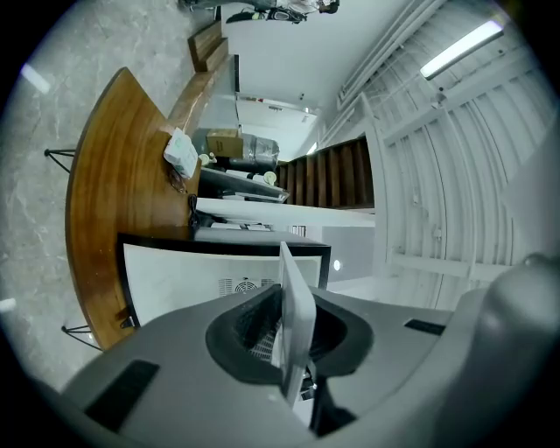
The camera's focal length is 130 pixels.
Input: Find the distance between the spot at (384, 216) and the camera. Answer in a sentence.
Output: The photo places the spot at (384, 216) at a depth of 5 feet.
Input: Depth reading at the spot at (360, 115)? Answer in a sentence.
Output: The range from the camera to the spot at (360, 115) is 6 feet.
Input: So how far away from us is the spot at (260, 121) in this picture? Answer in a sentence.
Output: The spot at (260, 121) has a depth from the camera of 10 feet.
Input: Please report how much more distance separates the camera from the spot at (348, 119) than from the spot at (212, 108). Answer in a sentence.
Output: The depth offset of the spot at (348, 119) relative to the spot at (212, 108) is 2 feet.
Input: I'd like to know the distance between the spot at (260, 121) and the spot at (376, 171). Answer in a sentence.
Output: Taking depth into account, the spot at (260, 121) and the spot at (376, 171) are 11 feet apart.
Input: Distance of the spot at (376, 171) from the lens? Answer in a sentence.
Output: The spot at (376, 171) has a depth from the camera of 5 feet.
